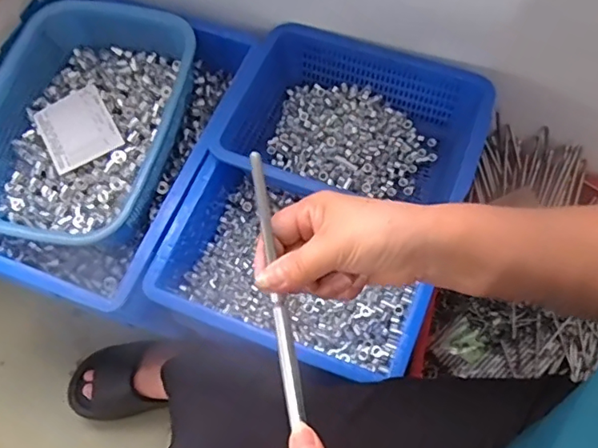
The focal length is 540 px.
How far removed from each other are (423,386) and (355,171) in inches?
12.65

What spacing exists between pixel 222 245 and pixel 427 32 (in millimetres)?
387

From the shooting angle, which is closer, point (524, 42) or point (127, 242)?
point (524, 42)

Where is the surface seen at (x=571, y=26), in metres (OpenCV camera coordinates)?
(0.309, -0.224, 0.596)

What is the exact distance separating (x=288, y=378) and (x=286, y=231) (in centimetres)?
10.1

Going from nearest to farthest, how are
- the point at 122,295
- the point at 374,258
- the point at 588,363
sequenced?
the point at 374,258 → the point at 122,295 → the point at 588,363

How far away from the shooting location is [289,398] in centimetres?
36.3

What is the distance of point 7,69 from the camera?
0.75 meters

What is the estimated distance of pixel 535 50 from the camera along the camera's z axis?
64.4cm

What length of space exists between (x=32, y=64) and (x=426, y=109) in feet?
1.82

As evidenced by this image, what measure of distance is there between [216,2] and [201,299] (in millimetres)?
430

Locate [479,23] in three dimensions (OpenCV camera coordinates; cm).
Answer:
(22.0, -24.5, 64.8)

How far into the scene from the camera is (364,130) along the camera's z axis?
72.6 cm

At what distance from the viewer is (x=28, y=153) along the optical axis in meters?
0.74

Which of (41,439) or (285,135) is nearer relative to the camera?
(285,135)

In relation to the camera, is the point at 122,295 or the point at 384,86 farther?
the point at 384,86

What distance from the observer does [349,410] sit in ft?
1.47

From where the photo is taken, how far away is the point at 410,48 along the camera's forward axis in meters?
0.73

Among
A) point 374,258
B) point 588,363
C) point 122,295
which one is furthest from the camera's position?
point 588,363

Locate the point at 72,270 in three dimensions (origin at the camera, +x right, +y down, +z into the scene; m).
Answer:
(-0.294, 0.060, 0.716)

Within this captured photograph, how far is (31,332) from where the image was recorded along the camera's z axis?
93.3cm

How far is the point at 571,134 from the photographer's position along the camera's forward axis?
0.75m

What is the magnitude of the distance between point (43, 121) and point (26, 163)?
6.2cm
